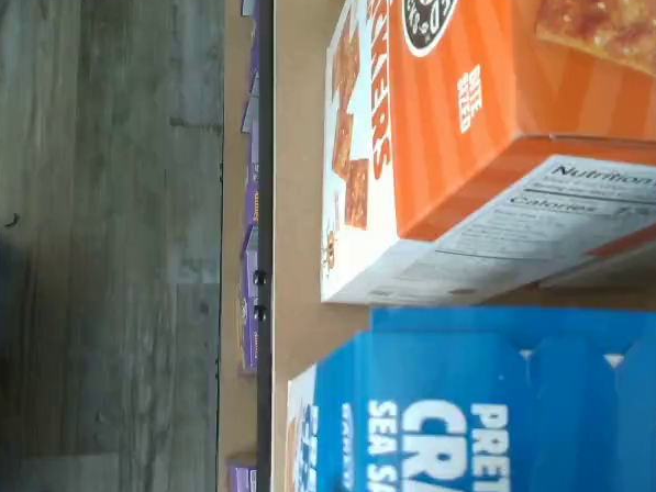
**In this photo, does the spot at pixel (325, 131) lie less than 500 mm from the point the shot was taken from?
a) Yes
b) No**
a) Yes

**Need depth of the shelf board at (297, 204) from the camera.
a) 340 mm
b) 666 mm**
a) 340 mm

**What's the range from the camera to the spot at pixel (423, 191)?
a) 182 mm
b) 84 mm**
a) 182 mm

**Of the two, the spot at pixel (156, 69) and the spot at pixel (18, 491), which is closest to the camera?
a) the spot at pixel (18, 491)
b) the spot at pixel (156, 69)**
a) the spot at pixel (18, 491)

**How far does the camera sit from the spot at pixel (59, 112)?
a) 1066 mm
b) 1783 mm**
a) 1066 mm

